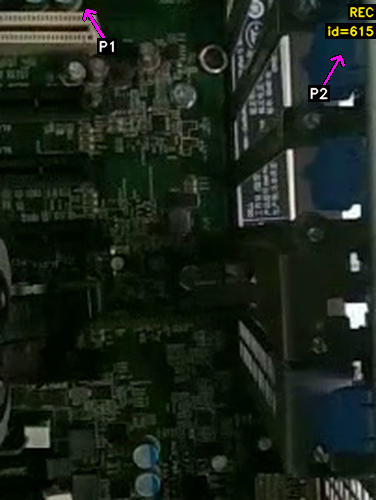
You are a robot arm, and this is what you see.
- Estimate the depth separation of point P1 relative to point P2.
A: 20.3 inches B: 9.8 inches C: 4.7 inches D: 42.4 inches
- C
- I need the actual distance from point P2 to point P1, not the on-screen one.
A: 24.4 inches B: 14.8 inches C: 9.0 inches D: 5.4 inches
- D
